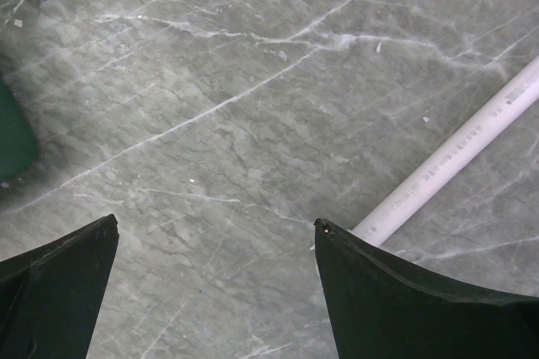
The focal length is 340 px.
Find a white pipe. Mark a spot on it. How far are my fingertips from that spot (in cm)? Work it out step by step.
Where the fingertips would meet: pixel (213, 225), depth ≈ 14.9 cm
White pipe: pixel (520, 92), depth ≈ 27.7 cm
Ahead = object depth − fingertip depth = 27.7 − 14.9 = 12.8 cm
Right of the fingertips ≈ 25.3 cm
Down from the fingertips ≈ -9.4 cm
Distance = √(ahead² + right² + down²) = √(12.8² + 25.3² + (-9.4)²) = 29.9 cm
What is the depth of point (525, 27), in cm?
29.2
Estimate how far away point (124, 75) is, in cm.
29.4
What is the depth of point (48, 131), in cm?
29.9
